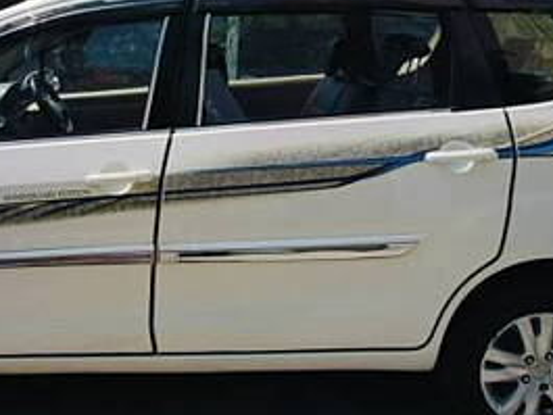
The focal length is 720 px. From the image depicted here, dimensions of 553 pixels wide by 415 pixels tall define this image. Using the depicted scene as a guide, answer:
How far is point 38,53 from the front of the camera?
293 centimetres

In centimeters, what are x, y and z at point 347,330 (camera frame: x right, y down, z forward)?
(26, 47, 297)

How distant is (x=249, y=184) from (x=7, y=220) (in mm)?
929

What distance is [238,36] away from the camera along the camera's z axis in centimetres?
293

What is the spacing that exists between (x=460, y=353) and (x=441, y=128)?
2.98 ft

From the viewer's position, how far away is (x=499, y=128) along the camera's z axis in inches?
114

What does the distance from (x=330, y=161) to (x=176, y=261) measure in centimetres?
70

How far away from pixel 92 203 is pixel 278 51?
1061 mm

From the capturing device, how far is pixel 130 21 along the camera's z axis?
9.20ft

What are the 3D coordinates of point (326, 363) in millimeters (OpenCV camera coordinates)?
(184, 606, 3030)

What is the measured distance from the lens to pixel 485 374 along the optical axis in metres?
3.09

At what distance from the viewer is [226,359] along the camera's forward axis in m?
2.96

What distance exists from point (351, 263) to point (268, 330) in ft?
1.37

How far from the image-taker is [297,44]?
309cm

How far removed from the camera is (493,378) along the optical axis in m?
3.10

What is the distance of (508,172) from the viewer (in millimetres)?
2891

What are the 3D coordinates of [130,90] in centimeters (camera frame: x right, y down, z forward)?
(-60, -48, 285)

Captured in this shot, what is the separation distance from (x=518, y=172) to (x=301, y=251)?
0.88 m
